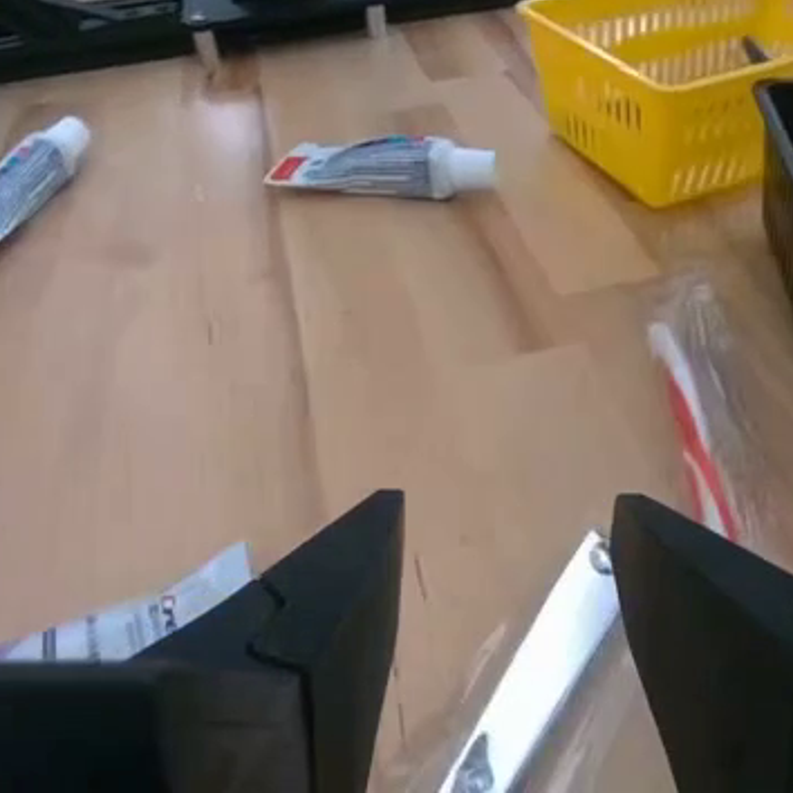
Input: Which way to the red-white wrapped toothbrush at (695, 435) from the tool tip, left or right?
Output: Right
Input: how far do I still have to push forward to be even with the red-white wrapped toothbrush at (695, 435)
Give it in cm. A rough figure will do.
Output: About 10 centimetres
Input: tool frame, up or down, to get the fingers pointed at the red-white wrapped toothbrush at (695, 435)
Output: Down
